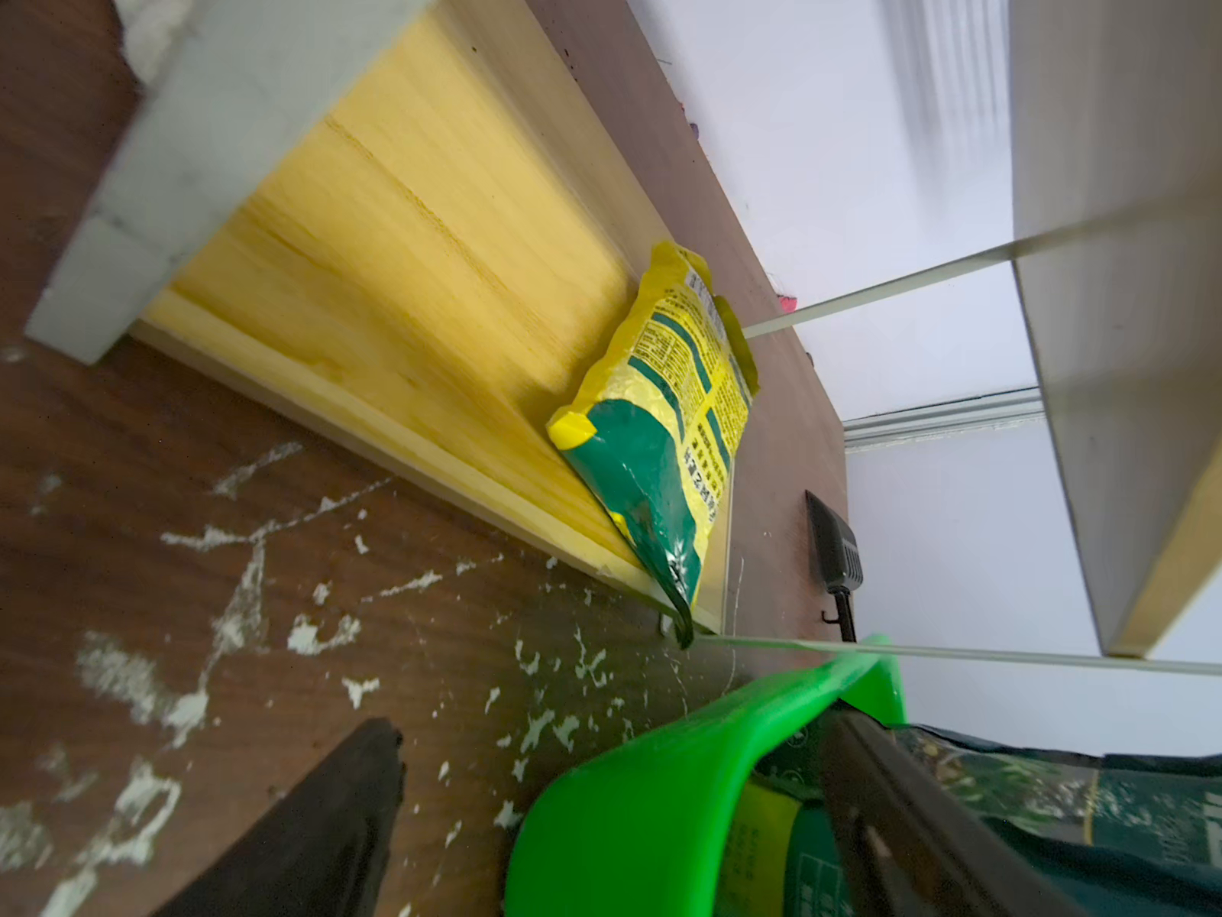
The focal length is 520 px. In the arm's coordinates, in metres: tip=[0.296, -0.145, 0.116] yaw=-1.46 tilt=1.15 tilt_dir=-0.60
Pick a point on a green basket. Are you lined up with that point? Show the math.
Green basket: pixel (622, 842)
Going straight down, the gripper lands at: (318, 698)
Offset right in the picture ≈ 0.060 m
Offset up in the picture ≈ -0.039 m
Picture right, in the arm's axes = (cos(yaw), sin(yaw)) = (cos(-1.46), sin(-1.46)) = (0.111, -0.994)
Picture up, in the arm's axes = (-sin(yaw), cos(yaw)) = (0.994, 0.111)
Move = offset right · picture right + offset up · picture up = 0.060 · (0.111, -0.994) + (-0.039) · (0.994, 0.111) = (-0.032, -0.064) m
Target = tip + move = (0.296, -0.145) + (-0.032, -0.064) = (0.264, -0.209) m
Distance to move = √((-0.032)² + (-0.064)²) = 0.072 m
Lined up (within 0.02 m)? 0.072 ≥ 0.02, so no
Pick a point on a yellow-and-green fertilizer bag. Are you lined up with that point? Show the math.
Yellow-and-green fertilizer bag: pixel (647, 434)
Going straight down, the gripper lands at: (318, 698)
Offset right in the picture ≈ 0.079 m
Offset up in the picture ≈ 0.085 m
Picture right, in the arm's axes = (cos(yaw), sin(yaw)) = (cos(-1.46), sin(-1.46)) = (0.111, -0.994)
Picture up, in the arm's axes = (-sin(yaw), cos(yaw)) = (0.994, 0.111)
Move = offset right · picture right + offset up · picture up = 0.079 · (0.111, -0.994) + 0.085 · (0.994, 0.111) = (0.093, -0.069) m
Target = tip + move = (0.296, -0.145) + (0.093, -0.069) = (0.389, -0.214) m
Distance to move = √(0.093² + (-0.069)²) = 0.116 m
Lined up (within 0.02 m)? 0.116 ≥ 0.02, so no
